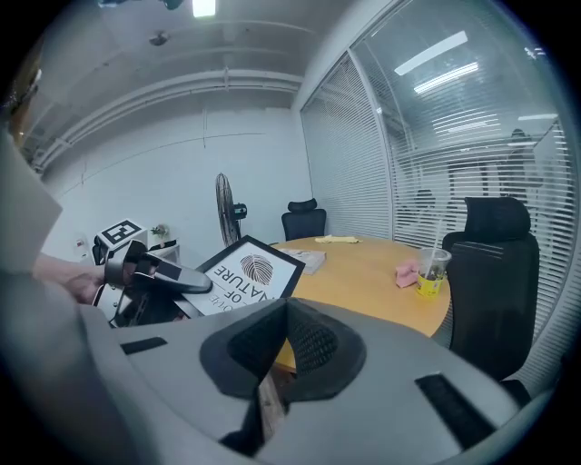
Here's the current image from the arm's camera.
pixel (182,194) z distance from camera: 153 cm.
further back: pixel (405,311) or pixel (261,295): Pixel (405,311).
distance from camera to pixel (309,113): 147 cm.
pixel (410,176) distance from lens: 66 cm.
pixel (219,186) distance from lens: 109 cm.
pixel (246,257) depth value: 26 cm.
